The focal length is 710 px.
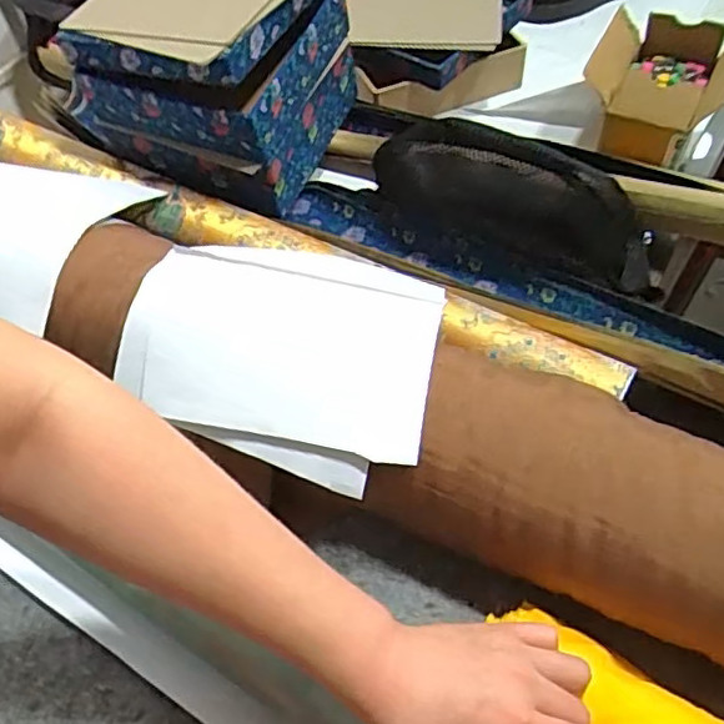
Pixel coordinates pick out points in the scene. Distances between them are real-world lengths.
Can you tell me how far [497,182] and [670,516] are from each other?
12.61 inches

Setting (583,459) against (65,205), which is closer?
(583,459)

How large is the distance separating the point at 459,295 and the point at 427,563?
223mm

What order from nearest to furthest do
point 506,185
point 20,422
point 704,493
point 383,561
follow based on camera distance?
point 20,422 < point 704,493 < point 383,561 < point 506,185

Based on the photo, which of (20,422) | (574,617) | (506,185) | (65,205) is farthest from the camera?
(65,205)

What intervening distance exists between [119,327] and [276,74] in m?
0.262

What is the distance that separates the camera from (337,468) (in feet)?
1.559

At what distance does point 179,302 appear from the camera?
546 millimetres

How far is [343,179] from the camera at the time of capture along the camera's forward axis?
0.772 metres

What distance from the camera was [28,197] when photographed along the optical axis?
0.692m

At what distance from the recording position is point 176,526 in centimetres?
34.7

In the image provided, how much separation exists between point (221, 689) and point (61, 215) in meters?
0.474

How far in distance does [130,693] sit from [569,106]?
68.2 cm

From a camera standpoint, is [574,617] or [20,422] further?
[574,617]

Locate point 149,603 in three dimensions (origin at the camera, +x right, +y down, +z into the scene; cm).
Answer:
(-14.4, 16.3, 48.1)

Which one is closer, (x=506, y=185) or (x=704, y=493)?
(x=704, y=493)

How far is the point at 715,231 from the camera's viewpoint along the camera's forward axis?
62.5 cm

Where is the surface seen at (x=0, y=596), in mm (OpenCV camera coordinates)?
(-270, 175, 532)

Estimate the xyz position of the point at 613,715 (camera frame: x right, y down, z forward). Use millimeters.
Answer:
(143, 201, 406)

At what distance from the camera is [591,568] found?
0.435 meters

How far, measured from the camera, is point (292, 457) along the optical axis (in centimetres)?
48.5

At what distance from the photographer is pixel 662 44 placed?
0.705 metres

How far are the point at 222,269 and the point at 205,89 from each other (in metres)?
0.181
